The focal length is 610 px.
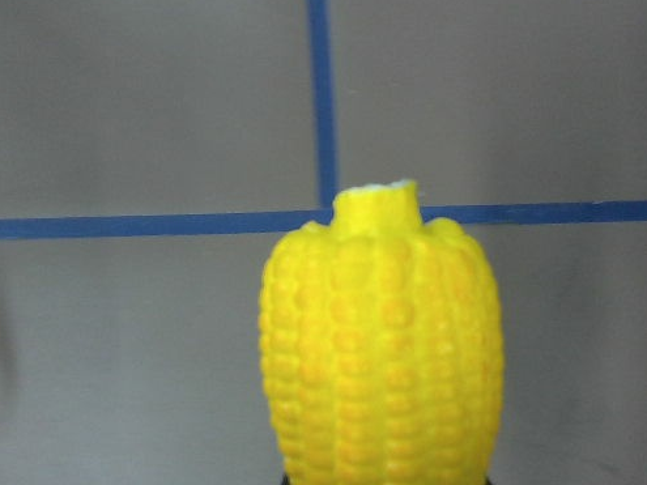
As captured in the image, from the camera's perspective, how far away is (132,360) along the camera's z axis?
0.959ft

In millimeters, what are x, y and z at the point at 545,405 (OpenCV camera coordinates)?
(106, 78, 285)

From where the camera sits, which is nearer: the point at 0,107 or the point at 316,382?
the point at 316,382

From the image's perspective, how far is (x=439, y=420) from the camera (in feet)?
0.352

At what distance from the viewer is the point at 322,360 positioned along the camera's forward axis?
0.108m

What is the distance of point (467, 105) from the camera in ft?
0.947

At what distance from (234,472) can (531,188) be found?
7.73 inches

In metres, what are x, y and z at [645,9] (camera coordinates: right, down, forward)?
(0.152, -0.110, 0.286)

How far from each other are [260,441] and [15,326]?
0.430ft

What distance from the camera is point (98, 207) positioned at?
0.964 ft

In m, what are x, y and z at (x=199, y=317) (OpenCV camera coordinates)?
(-0.060, 0.036, 0.292)

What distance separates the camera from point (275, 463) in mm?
290

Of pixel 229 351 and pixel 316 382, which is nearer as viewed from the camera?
pixel 316 382

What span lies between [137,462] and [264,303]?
8.31 inches

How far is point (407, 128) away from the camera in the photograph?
0.950 ft

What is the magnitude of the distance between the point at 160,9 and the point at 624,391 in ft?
0.938

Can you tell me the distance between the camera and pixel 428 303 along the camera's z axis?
4.25 inches

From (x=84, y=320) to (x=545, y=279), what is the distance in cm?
22.2

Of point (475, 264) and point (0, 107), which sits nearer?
point (475, 264)

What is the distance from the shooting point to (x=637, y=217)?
28.5 centimetres

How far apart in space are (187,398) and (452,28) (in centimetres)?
21.7
